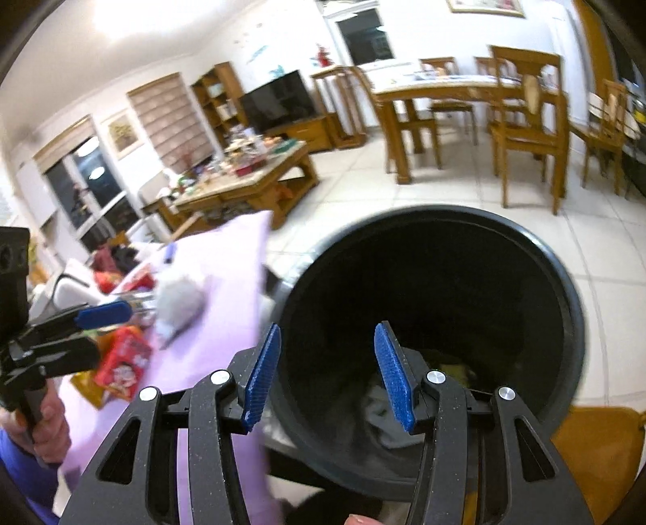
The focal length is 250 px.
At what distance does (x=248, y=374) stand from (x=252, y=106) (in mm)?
4059

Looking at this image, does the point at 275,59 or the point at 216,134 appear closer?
the point at 275,59

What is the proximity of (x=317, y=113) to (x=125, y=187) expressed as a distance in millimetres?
2933

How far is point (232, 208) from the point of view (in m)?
2.184

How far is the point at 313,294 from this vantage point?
0.256 m

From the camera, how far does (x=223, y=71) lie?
2775 mm

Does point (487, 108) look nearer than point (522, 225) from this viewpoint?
No

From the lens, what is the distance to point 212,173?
226.4cm

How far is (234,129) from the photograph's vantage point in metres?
3.458

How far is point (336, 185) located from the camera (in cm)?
216.8

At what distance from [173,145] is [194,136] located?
44.7cm

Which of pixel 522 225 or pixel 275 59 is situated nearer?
pixel 522 225

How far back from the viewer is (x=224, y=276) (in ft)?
1.041

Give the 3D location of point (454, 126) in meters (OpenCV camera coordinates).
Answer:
(1.671, -1.866, 2.526)

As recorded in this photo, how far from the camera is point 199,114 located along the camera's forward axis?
11.067 feet

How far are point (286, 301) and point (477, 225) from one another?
0.213 m

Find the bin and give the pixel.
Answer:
(565,290)

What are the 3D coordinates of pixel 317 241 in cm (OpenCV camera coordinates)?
(-5.0, -18.8, 161.4)
